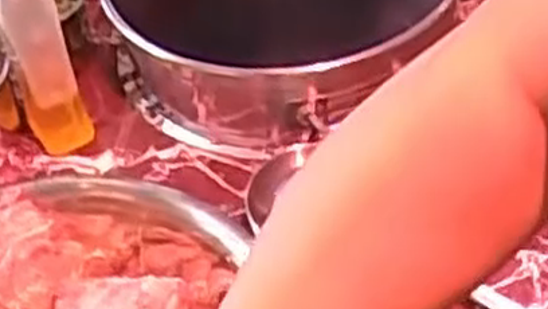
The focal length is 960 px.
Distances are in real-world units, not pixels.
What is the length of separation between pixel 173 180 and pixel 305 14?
0.383 meters

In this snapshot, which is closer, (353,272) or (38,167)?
(353,272)

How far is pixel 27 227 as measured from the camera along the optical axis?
830mm

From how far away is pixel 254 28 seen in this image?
3.943 ft

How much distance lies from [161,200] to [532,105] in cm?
55.1

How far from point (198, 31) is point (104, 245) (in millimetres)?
466

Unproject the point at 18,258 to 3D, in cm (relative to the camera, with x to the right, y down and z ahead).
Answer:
(-20.9, 8.5, 79.0)

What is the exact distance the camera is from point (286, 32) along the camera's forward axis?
119.1 cm

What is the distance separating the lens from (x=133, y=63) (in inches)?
37.46

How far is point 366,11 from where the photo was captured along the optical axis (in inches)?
44.45

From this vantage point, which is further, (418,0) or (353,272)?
(418,0)

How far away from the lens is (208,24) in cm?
120.1

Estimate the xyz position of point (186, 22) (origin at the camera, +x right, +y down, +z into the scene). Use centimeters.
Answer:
(-10.8, -16.4, 119.5)

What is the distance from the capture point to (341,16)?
3.764 feet

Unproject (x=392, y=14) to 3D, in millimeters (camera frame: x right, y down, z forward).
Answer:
(138, -163, 1111)

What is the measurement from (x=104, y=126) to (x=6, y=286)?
0.746 ft

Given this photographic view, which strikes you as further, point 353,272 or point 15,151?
point 15,151

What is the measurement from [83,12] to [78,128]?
15.7 centimetres

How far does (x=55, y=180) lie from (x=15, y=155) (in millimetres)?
60

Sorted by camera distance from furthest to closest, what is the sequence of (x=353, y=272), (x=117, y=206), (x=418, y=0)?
(x=418, y=0), (x=117, y=206), (x=353, y=272)

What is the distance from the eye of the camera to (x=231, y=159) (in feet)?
2.940

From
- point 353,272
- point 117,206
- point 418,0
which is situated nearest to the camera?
point 353,272

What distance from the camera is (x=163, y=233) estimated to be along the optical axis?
2.738 ft
